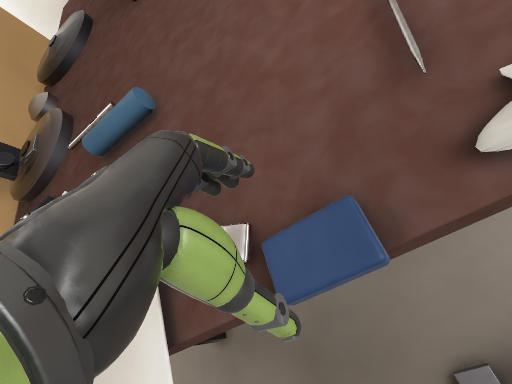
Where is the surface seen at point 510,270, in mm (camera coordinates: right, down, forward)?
(734, 227, 787)

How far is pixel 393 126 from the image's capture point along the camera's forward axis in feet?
0.952

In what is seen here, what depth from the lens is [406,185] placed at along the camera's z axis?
26.4 cm

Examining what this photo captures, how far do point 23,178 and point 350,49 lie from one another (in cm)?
94.9

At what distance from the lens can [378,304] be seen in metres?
0.938

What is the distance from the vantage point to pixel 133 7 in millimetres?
910

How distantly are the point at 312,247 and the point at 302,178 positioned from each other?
0.318ft

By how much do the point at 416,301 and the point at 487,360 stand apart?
20.8cm

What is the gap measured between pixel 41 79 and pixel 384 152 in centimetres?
139.7

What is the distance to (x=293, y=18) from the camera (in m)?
0.439

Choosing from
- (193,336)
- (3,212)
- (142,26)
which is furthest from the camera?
(3,212)

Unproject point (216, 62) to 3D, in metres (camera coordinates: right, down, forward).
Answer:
(-0.075, -0.247, 0.521)

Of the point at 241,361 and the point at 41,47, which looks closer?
the point at 241,361

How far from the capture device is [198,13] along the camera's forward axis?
63.1 centimetres

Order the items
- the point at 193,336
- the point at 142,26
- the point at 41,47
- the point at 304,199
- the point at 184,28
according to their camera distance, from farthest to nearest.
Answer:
the point at 41,47
the point at 142,26
the point at 184,28
the point at 193,336
the point at 304,199

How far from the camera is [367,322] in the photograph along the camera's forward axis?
938 millimetres

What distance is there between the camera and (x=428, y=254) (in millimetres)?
907

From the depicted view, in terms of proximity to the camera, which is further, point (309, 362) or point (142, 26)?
point (309, 362)

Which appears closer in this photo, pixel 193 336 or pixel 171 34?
pixel 193 336

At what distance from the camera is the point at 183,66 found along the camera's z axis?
58.6 centimetres

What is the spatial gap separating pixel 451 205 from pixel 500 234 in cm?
82.5

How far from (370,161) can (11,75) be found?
5.713 ft

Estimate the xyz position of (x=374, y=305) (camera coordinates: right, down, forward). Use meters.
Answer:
(0.410, 0.393, 0.943)
